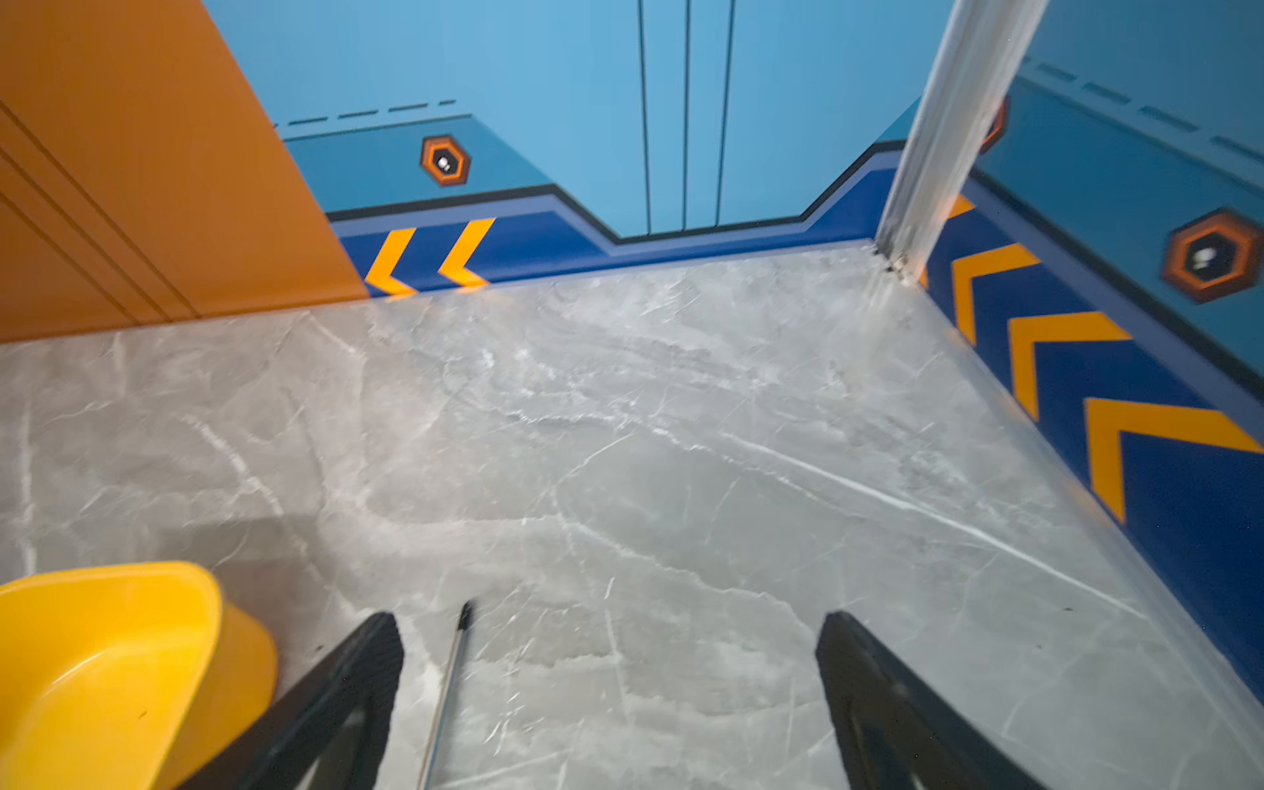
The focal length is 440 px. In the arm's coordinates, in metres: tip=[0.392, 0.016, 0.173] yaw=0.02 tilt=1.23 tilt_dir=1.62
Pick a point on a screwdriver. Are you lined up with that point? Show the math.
Screwdriver: at (449, 683)
Where the gripper would land if lowered vertically: (650, 747)
Error right in the image ~ -0.105 m
Error up in the image ~ 0.027 m
Image right, in the arm's axes = (cos(yaw), sin(yaw)) = (cos(0.02), sin(0.02)) = (1.000, 0.020)
Image up, in the arm's axes = (-sin(yaw), cos(yaw)) = (-0.020, 1.000)
Move = error right * image right + error up * image up = -0.105 * (1.000, 0.020) + 0.027 * (-0.020, 1.000) = (-0.106, 0.025) m
Goal = tip + move = (0.392, 0.016) + (-0.106, 0.025) = (0.286, 0.041) m
Length of the move = sqrt((-0.106)**2 + 0.025**2) = 0.109 m
Lined up (within 0.02 m)? 0.109 >= 0.02, so no
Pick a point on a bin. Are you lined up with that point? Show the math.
Bin: at (226, 650)
Where the gripper would land if lowered vertically: (650, 747)
Error right in the image ~ -0.193 m
Error up in the image ~ 0.032 m
Image right, in the arm's axes = (cos(yaw), sin(yaw)) = (cos(0.02), sin(0.02)) = (1.000, 0.020)
Image up, in the arm's axes = (-sin(yaw), cos(yaw)) = (-0.020, 1.000)
Move = error right * image right + error up * image up = -0.193 * (1.000, 0.020) + 0.032 * (-0.020, 1.000) = (-0.194, 0.028) m
Goal = tip + move = (0.392, 0.016) + (-0.194, 0.028) = (0.198, 0.044) m
Length of the move = sqrt((-0.194)**2 + 0.028**2) = 0.196 m
Lined up (within 0.02 m)? 0.196 >= 0.02, so no
